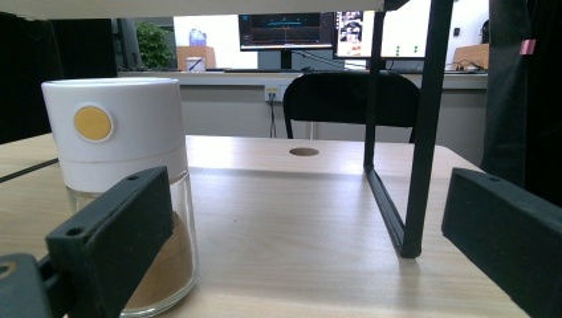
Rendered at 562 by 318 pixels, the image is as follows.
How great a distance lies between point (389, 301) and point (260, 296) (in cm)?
7.9

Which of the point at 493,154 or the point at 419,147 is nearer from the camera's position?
the point at 419,147

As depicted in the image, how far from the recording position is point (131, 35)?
181.5cm

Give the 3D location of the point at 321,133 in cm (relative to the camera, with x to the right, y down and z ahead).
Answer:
(22.1, -13.1, 154.3)

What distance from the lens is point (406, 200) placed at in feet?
1.009

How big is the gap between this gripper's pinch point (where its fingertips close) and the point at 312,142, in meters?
0.435

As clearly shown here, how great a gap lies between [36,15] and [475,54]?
2.135 metres

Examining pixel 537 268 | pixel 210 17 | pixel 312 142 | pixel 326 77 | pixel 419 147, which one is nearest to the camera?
pixel 537 268

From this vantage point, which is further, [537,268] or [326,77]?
[326,77]

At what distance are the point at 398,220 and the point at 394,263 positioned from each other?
0.187ft

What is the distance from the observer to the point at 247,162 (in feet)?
1.411

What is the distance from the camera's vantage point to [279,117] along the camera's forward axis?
1590 mm

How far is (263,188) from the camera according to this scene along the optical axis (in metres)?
0.339

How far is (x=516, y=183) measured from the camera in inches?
44.56

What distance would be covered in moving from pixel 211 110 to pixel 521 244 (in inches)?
65.04

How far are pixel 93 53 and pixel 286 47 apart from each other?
105.7cm

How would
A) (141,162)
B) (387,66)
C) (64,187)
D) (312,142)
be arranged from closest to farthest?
(141,162) → (64,187) → (312,142) → (387,66)

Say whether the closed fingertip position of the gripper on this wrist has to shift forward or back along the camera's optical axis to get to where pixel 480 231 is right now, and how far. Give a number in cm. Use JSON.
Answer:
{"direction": "back", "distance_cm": 3.1}

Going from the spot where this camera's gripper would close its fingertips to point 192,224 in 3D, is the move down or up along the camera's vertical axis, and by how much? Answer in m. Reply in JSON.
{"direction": "down", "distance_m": 0.035}

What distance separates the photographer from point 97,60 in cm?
131.2

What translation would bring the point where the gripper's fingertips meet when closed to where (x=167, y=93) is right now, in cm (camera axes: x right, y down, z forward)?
(-6.2, -3.7, 2.4)

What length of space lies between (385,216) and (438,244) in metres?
0.050

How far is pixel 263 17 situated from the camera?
177.2 cm

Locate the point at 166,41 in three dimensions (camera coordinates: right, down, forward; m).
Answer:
(-1.727, -1.761, 4.348)

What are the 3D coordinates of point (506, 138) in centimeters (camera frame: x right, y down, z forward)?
(89.6, -7.5, 112.7)

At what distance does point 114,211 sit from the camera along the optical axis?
62 mm

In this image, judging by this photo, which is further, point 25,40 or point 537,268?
point 25,40
